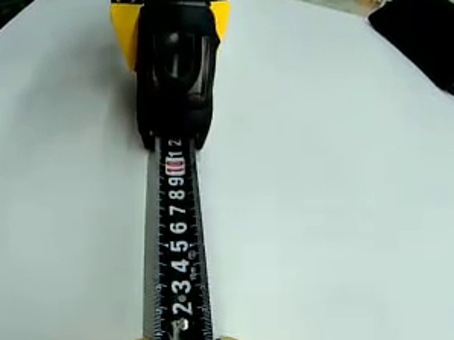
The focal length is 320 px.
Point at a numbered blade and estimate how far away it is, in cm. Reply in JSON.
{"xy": [182, 299], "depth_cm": 12.3}
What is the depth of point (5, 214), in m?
0.177
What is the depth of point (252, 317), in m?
0.148
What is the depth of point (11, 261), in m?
0.157
